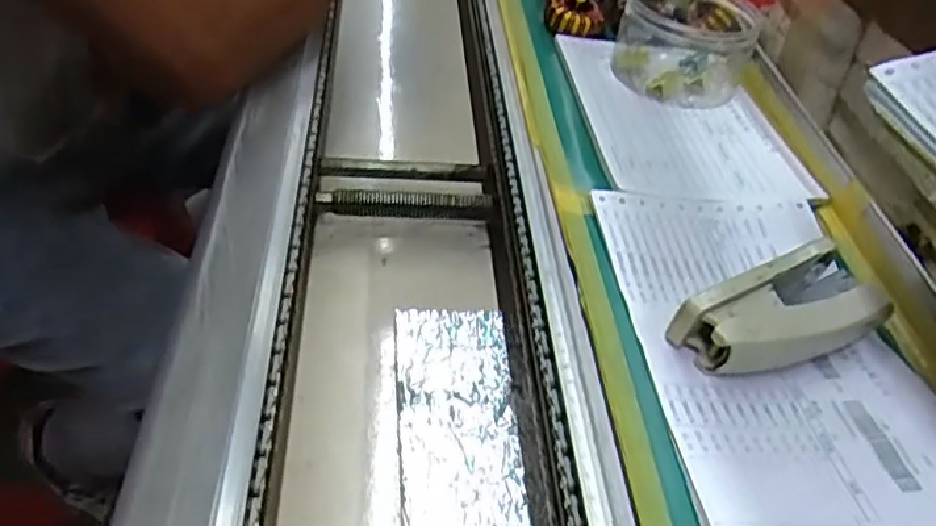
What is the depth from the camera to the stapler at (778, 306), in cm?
38.5
